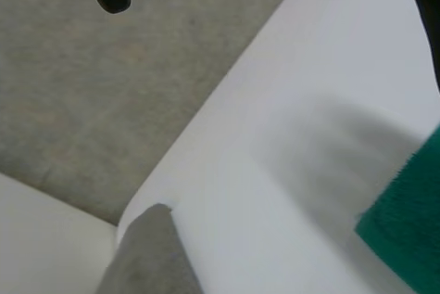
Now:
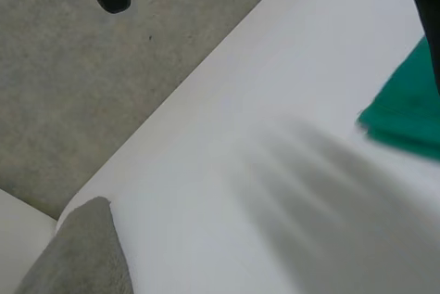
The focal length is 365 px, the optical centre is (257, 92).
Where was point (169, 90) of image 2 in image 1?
[217, 78]
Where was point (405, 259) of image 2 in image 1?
out of view
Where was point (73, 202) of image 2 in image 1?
[131, 207]
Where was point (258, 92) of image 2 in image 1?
[334, 72]
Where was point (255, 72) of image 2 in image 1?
[322, 49]
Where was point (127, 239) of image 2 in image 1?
[198, 256]
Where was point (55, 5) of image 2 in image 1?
out of view
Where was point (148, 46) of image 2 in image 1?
[191, 32]
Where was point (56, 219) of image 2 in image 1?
[115, 225]
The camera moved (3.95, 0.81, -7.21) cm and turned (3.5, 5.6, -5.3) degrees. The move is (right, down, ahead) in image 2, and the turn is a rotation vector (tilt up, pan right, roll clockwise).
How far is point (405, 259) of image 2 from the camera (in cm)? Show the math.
Match in image 1: out of view, so can't triangulate
Depth by eye ~ 19.7 cm
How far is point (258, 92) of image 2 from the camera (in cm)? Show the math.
Match in image 1: (334, 72)
Lens distortion: small
Without the rotation = (334, 72) rotated by (-3.5, -5.6, 5.3) degrees = (298, 100)
Shift in x = 298 - 258 = 40 px
Pixels from centre = 298 - 257 = 41 px
Depth = (focal length * move right - pixels from centre * move ahead) / shift = (365 * 3.95 - 41 * (-7.21)) / 40 = (1441.75 - (-295.61)) / 40 = 1737.36 / 40 = 43.4 cm
